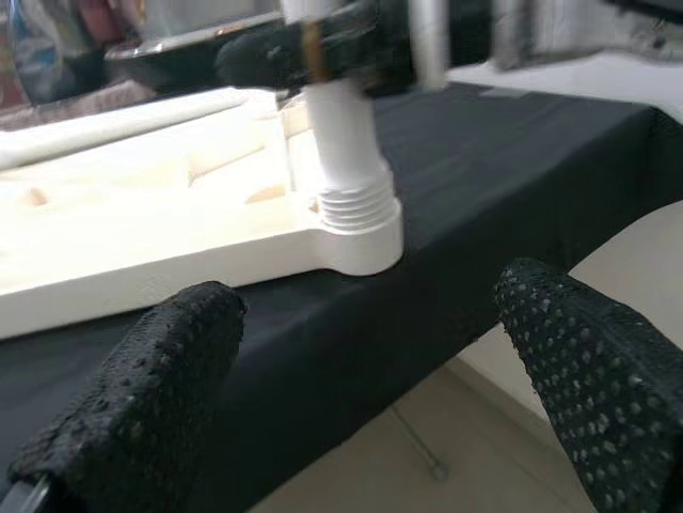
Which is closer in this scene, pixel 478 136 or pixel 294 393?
pixel 294 393

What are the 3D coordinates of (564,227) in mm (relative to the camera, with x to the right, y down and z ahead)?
(201, -25, 396)

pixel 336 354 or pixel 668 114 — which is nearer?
pixel 336 354

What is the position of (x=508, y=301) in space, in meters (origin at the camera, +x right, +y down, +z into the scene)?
(0.037, 0.011, 0.097)

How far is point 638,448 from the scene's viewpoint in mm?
61

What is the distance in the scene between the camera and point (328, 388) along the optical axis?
29.9 cm

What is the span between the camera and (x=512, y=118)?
0.492 meters

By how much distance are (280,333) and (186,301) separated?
0.661 ft

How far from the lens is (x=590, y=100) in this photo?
1.656 ft

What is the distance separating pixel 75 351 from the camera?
0.281 metres

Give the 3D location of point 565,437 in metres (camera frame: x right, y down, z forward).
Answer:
(0.039, 0.033, 0.076)

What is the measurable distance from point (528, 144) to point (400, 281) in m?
0.228

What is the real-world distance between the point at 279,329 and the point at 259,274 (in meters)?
0.050

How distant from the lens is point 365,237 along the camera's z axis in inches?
11.33

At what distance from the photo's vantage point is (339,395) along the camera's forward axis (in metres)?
0.308

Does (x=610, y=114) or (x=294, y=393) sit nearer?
(x=294, y=393)

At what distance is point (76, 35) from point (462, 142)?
1003 mm

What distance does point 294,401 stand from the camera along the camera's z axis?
0.287 metres

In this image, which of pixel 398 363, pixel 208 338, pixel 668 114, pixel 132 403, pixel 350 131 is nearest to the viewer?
pixel 132 403

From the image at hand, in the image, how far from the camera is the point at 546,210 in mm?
377

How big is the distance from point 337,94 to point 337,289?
0.130 meters

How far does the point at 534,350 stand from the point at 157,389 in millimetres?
69

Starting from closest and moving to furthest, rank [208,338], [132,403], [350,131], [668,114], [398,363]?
[132,403]
[208,338]
[350,131]
[398,363]
[668,114]
